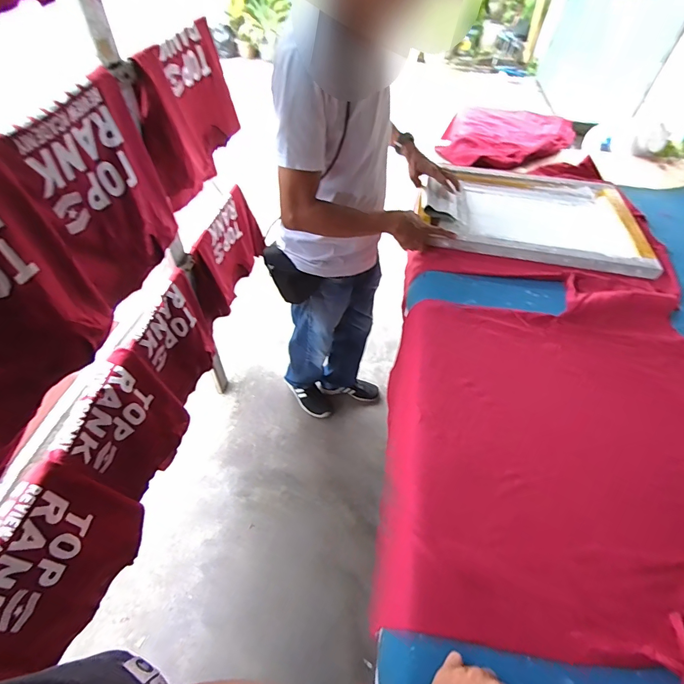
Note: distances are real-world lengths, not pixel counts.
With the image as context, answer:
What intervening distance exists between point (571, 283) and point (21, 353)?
1100 millimetres

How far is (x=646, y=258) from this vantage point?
39.37 inches

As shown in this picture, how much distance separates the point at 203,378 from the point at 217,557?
72.9cm

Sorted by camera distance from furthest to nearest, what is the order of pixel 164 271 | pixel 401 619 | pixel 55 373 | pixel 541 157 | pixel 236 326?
pixel 236 326 > pixel 541 157 > pixel 164 271 > pixel 55 373 > pixel 401 619

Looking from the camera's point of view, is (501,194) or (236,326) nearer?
(501,194)

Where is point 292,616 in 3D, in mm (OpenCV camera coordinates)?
(-157, 866, 1177)

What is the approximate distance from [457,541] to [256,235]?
1.481 metres

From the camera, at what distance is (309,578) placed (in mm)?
1252

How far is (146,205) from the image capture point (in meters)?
0.889

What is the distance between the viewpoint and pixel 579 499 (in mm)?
593

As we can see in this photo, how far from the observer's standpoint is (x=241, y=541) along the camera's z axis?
130.9cm

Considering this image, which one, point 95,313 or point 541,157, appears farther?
point 541,157

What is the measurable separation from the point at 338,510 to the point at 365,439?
30.1 centimetres

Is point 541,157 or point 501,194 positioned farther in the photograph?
point 541,157

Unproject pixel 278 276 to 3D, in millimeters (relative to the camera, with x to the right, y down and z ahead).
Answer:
(-179, -181, 1077)

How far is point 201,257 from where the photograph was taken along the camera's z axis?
1.286 meters

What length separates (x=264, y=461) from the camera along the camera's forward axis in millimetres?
1498

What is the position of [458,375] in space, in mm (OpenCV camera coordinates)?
(224, 66, 748)

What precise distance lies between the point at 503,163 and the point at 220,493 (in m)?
1.555

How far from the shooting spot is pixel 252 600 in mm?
1202

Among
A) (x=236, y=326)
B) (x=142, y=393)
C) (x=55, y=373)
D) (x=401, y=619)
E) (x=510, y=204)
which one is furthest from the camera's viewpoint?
(x=236, y=326)

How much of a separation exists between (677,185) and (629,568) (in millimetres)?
1390

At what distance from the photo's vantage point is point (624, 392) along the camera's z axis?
73.9 cm
